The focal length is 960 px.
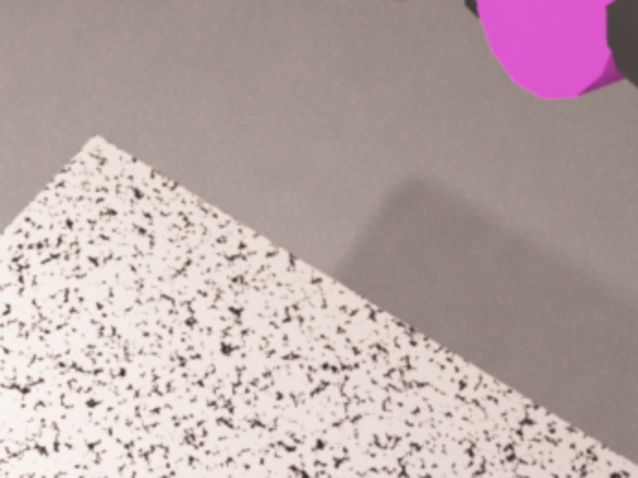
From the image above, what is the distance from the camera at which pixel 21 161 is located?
1541 millimetres

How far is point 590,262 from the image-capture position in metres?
1.650

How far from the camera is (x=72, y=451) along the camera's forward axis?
69.9cm

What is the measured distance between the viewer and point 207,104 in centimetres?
167.4

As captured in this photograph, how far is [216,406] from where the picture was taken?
0.741 meters

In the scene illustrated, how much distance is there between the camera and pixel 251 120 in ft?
5.488

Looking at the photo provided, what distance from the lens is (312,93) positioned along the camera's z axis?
173.0 cm

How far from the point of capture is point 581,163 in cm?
176.0
